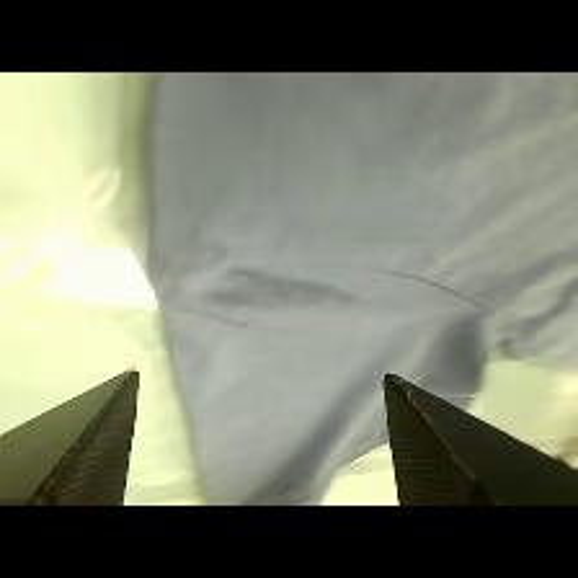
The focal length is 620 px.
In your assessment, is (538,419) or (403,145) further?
(538,419)

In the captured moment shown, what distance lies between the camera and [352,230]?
0.240m

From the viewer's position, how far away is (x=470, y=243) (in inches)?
11.22

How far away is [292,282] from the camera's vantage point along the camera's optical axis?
0.245 meters

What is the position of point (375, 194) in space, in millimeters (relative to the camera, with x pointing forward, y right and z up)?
(232, 40, 39)

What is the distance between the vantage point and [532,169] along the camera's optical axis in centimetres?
27.0

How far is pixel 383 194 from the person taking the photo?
23.4 cm

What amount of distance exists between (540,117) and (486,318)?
0.128m

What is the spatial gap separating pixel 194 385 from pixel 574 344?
0.998 ft

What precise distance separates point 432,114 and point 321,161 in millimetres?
45

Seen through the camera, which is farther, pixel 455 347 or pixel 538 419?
pixel 538 419

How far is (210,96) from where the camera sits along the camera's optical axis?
0.570 feet

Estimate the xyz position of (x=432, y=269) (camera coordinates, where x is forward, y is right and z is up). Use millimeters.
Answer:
(284, 74, 14)

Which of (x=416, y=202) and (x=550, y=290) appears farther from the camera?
(x=550, y=290)

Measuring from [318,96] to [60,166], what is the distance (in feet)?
0.263

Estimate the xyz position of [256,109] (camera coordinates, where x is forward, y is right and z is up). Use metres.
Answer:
(0.183, -0.004, 0.056)

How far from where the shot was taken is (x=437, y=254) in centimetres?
27.7

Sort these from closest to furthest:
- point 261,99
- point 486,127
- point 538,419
point 261,99
point 486,127
point 538,419

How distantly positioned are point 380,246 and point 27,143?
0.142 metres

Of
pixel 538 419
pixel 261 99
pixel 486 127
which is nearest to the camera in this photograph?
pixel 261 99

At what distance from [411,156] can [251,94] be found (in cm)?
7.5

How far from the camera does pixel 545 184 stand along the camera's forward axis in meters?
0.283

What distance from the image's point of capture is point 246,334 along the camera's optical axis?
25.5 cm
